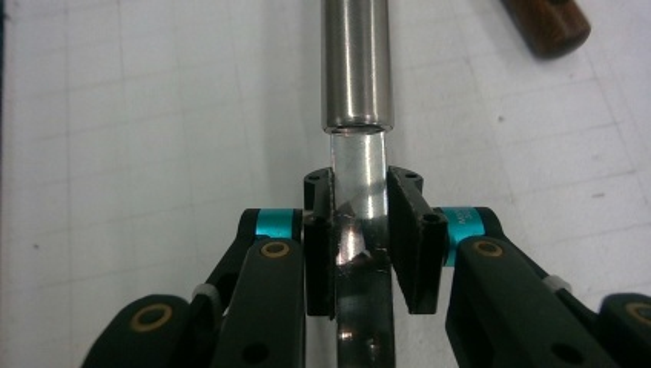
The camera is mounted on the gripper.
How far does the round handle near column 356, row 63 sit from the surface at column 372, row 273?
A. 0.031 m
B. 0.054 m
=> B
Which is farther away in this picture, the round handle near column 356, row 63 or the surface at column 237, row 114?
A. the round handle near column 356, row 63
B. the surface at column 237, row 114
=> B
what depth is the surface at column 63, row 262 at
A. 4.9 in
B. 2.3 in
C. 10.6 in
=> A
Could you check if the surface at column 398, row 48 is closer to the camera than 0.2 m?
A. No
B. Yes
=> B
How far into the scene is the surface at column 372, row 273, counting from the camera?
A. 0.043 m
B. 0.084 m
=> B
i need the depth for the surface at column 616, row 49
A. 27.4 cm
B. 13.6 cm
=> B
